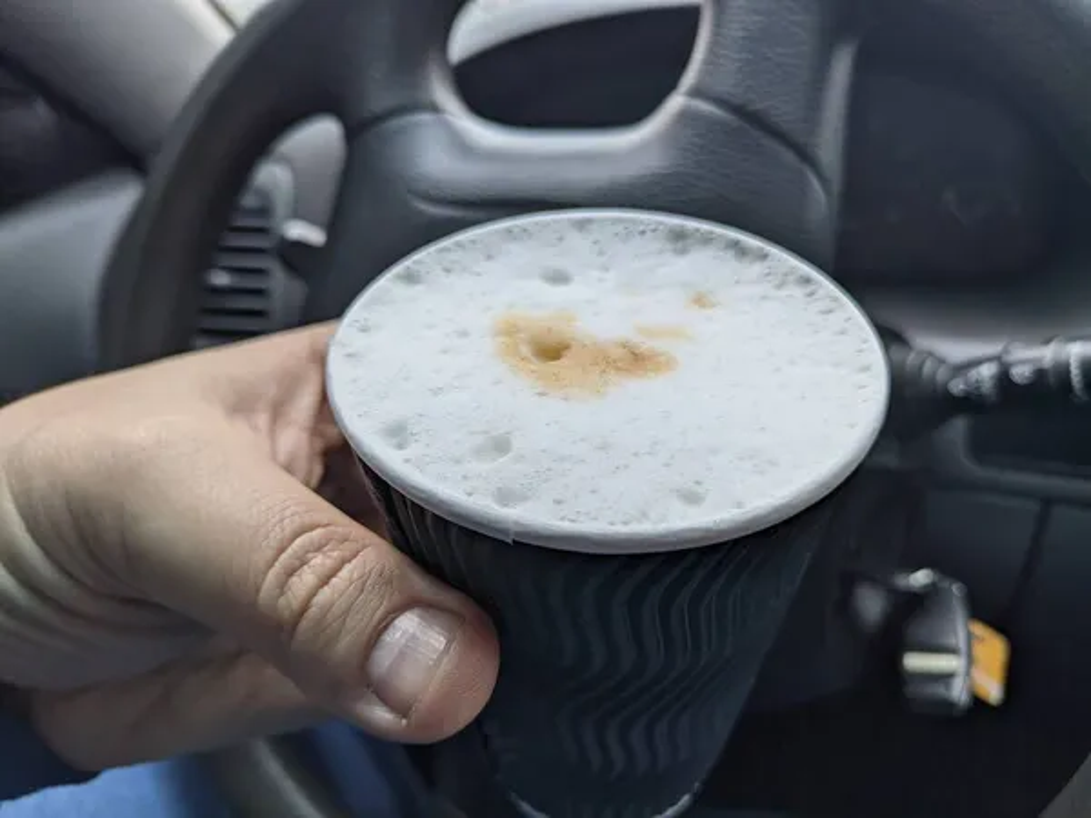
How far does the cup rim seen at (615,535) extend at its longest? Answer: Roughly 8.6 cm.
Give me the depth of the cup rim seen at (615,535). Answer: It's about 32.3 cm away.
